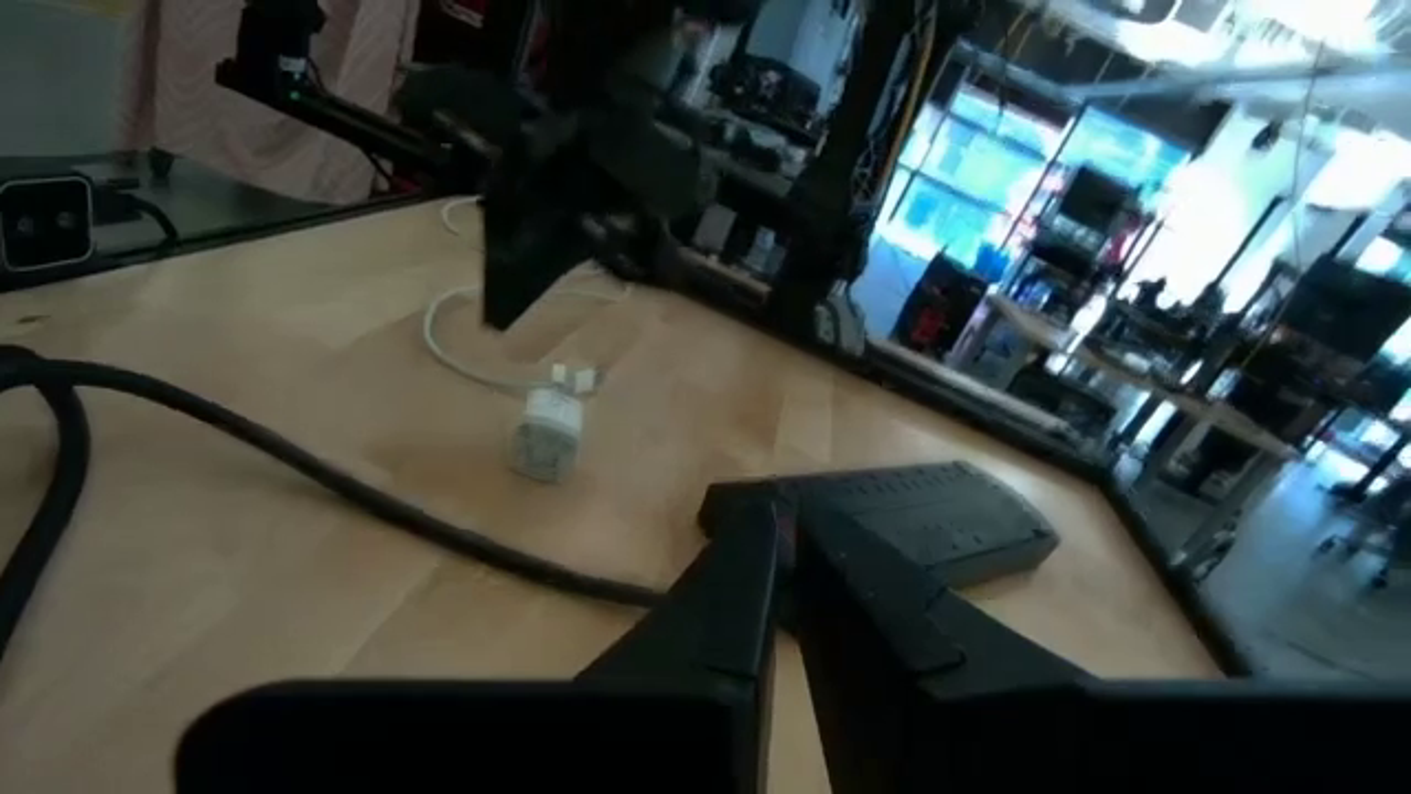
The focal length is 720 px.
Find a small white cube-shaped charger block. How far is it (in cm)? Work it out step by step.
Location: (552, 422)
Edge pixels: (535, 476), (563, 393)
Size in pixels = √((563 - 535)² + (476 - 393)²) = 88 px
Actual size ≈ 4.6 cm
Depth = focal length · actual size / size in pixels = 720 · 4.6 / 88 = 37.6 cm
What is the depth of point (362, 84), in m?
2.086
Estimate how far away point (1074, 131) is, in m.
4.760
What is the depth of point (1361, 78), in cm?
419.1
